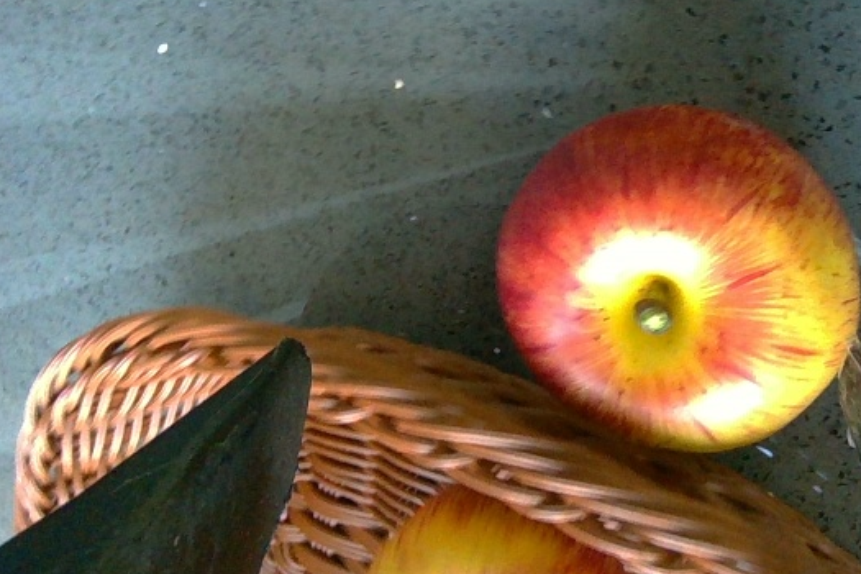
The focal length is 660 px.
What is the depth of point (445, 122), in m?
0.205
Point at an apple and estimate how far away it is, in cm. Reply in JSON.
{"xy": [679, 269], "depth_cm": 11.9}
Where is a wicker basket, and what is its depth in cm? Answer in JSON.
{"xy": [405, 420], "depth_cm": 13.7}
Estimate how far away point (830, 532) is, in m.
0.179
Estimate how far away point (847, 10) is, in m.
0.154
